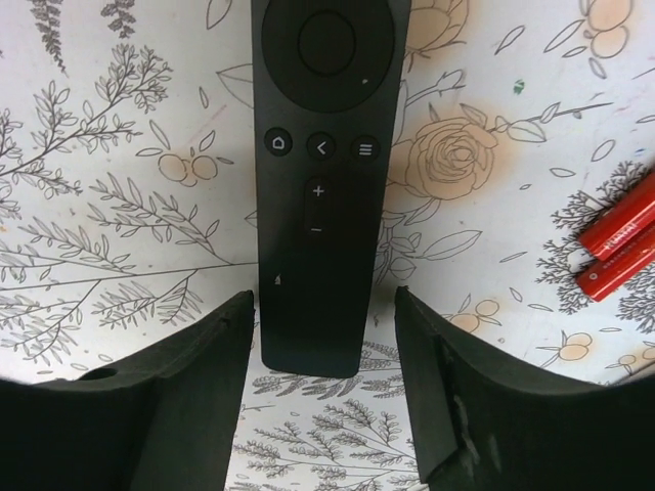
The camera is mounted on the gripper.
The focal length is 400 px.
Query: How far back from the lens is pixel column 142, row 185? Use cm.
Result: 13.3
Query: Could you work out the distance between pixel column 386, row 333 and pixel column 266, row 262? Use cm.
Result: 6.0
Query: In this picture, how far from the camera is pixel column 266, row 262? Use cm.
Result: 13.0
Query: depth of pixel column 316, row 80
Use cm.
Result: 10.1
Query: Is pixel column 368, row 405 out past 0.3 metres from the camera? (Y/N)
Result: N
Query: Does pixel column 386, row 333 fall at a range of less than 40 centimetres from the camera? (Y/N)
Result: Y
